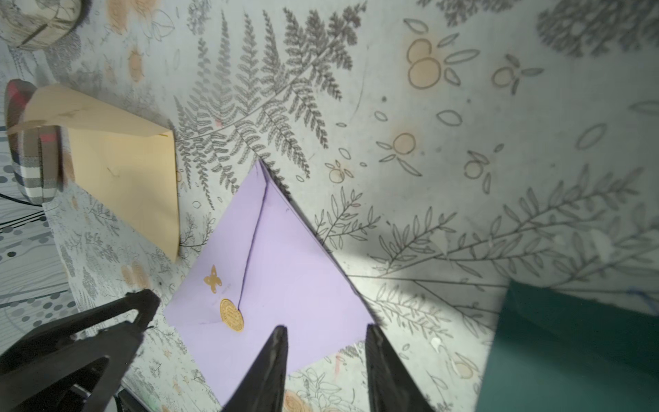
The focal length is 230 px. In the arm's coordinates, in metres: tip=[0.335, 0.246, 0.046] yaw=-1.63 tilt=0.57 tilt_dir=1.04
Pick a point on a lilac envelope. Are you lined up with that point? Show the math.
Lilac envelope: at (287, 286)
Where the gripper would land: (357, 297)
Error right in the picture ≈ -0.048 m
Error up in the picture ≈ -0.009 m (measured parallel to the ground, though from here the point appears above the landing spot)
Picture right, in the arm's axes = (cos(yaw), sin(yaw)) = (cos(-1.63), sin(-1.63)) = (-0.059, -0.998)
Picture up, in the arm's axes = (-sin(yaw), cos(yaw)) = (0.998, -0.059)
Move = error right × picture right + error up × picture up = -0.048 × (-0.059, -0.998) + (-0.009) × (0.998, -0.059) = (-0.006, 0.048) m
Target = tip + move = (0.335, 0.246) + (-0.006, 0.048) = (0.329, 0.294) m
Length of the move = √((-0.006)² + 0.048²) = 0.048 m
Lined up (within 0.02 m)? 0.048 ≥ 0.02, so no
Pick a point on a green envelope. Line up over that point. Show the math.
Green envelope: at (575, 352)
Where the gripper would land: (357, 297)
Error right in the picture ≈ 0.081 m
Error up in the picture ≈ 0.007 m (measured parallel to the ground, though from here the point appears below the landing spot)
Picture right, in the arm's axes = (cos(yaw), sin(yaw)) = (cos(-1.63), sin(-1.63)) = (-0.059, -0.998)
Picture up, in the arm's axes = (-sin(yaw), cos(yaw)) = (0.998, -0.059)
Move = error right × picture right + error up × picture up = 0.081 × (-0.059, -0.998) + 0.007 × (0.998, -0.059) = (0.002, -0.081) m
Target = tip + move = (0.335, 0.246) + (0.002, -0.081) = (0.337, 0.165) m
Length of the move = √(0.002² + (-0.081)²) = 0.081 m
Lined up before the move (within 0.02 m)? 0.081 ≥ 0.02, so no
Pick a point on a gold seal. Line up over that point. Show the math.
Gold seal: at (232, 316)
Where the gripper would land: (357, 297)
Error right in the picture ≈ -0.108 m
Error up in the picture ≈ -0.052 m
Picture right, in the arm's axes = (cos(yaw), sin(yaw)) = (cos(-1.63), sin(-1.63)) = (-0.059, -0.998)
Picture up, in the arm's axes = (-sin(yaw), cos(yaw)) = (0.998, -0.059)
Move = error right × picture right + error up × picture up = -0.108 × (-0.059, -0.998) + (-0.052) × (0.998, -0.059) = (-0.046, 0.111) m
Target = tip + move = (0.335, 0.246) + (-0.046, 0.111) = (0.289, 0.357) m
Length of the move = √((-0.046)² + 0.111²) = 0.120 m
Lined up before the move (within 0.02 m)? 0.120 ≥ 0.02, so no
